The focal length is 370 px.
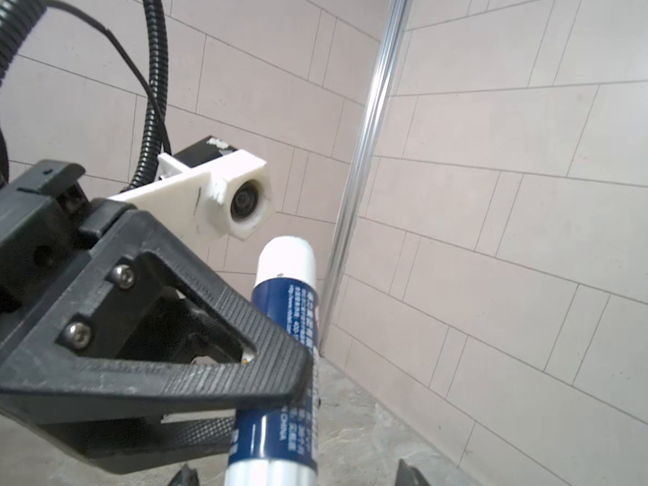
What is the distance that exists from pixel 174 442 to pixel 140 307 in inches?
1.78

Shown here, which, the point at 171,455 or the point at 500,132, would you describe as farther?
the point at 500,132

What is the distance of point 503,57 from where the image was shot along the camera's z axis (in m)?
0.676

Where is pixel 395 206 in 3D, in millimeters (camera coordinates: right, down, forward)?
(148, -66, 811)

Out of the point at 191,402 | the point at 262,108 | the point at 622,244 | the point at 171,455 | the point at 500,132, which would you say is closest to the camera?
the point at 191,402

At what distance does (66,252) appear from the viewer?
0.110 metres

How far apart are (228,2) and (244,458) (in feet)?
2.382

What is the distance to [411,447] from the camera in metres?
0.615

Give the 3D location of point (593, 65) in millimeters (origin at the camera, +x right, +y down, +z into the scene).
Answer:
(376, -229, 575)

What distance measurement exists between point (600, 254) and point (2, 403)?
644 millimetres

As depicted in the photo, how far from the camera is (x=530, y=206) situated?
2.004ft

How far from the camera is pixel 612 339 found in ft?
1.676

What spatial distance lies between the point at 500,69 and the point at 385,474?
64.7 centimetres

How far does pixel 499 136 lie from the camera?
0.661 meters

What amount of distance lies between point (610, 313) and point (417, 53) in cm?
57.6

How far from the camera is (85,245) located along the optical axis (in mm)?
116

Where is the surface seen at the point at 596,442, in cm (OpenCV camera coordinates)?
(36.8, 25.5, 50.4)

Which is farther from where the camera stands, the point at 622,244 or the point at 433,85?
the point at 433,85

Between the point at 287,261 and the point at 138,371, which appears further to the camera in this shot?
the point at 287,261

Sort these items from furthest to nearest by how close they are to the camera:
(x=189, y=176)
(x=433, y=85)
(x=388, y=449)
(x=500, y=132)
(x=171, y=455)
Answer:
(x=433, y=85)
(x=500, y=132)
(x=388, y=449)
(x=189, y=176)
(x=171, y=455)

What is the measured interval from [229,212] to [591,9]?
0.658 m

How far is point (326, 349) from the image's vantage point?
915mm

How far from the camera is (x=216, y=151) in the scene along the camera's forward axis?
0.619ft
